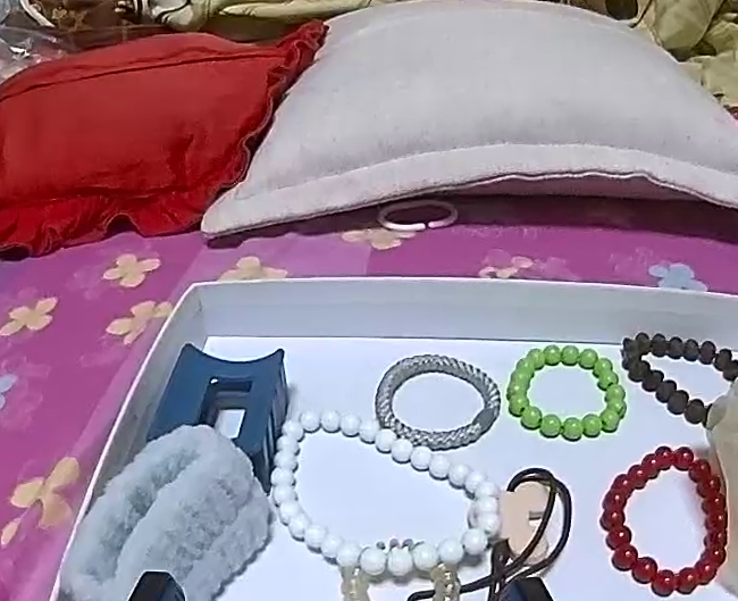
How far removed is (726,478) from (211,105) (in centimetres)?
41.7

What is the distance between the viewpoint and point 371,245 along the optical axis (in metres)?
0.446

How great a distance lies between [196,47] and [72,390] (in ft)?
1.114

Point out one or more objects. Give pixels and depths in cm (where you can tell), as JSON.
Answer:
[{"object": "grey pillow", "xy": [505, 119], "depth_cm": 43.5}, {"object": "dark bead bracelet", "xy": [679, 369]}, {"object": "grey fluffy band", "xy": [173, 531]}, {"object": "green bead bracelet", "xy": [565, 393]}, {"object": "red bead bracelet", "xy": [667, 522]}, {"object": "silver bangle", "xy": [437, 398]}]

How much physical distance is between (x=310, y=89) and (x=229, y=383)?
25.8 centimetres

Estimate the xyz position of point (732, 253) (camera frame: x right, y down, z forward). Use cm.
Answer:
(24.9, -4.1, 43.7)

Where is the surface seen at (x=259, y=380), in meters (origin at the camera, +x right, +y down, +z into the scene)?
(-0.047, 0.034, 0.299)

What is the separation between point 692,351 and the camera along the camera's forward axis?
1.106 ft

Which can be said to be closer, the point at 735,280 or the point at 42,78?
the point at 735,280

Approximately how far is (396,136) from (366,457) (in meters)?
0.228

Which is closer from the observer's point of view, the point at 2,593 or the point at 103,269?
the point at 2,593

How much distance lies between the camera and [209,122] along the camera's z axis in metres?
0.493

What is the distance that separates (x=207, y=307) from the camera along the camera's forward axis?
0.359 metres

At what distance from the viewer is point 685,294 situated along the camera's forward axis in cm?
33.6

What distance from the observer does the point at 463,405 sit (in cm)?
31.8

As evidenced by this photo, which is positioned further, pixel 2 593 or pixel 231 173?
pixel 231 173

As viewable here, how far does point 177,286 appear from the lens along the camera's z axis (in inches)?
16.14

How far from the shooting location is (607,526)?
0.251 m
